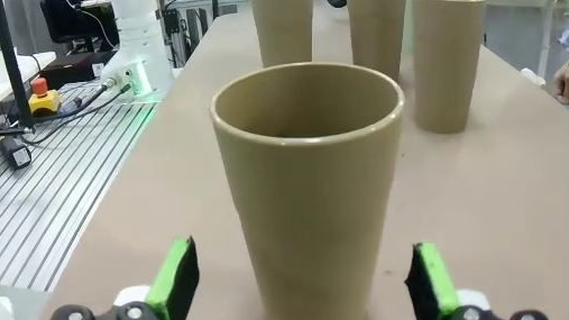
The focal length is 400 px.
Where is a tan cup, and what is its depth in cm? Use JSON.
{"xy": [283, 112], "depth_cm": 22.7}
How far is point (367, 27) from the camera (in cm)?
52.2
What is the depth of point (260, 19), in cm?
52.5
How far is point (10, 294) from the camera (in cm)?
42.1
